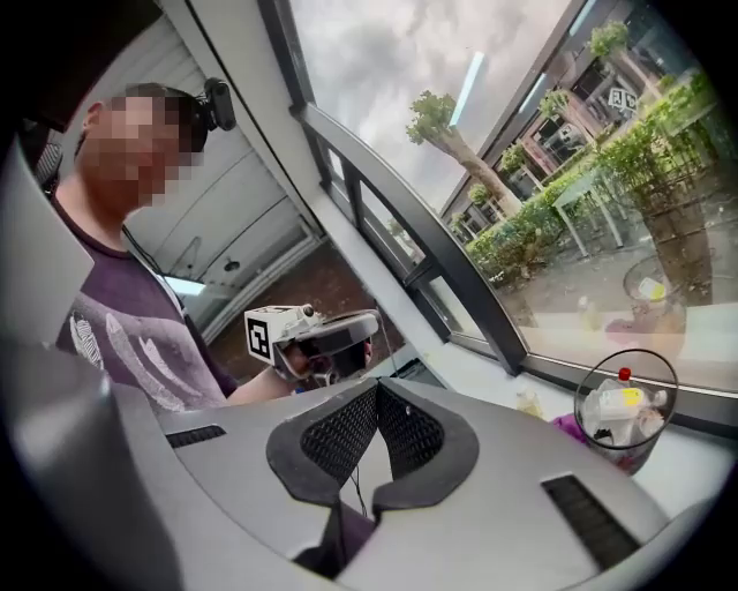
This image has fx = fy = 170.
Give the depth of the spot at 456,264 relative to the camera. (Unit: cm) 64 centimetres
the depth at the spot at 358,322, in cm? 19 centimetres
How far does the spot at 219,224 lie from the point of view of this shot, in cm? 130 centimetres
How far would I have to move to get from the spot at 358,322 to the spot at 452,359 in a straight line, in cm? 115 centimetres
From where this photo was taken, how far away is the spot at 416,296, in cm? 140 centimetres
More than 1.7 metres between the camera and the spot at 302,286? Yes
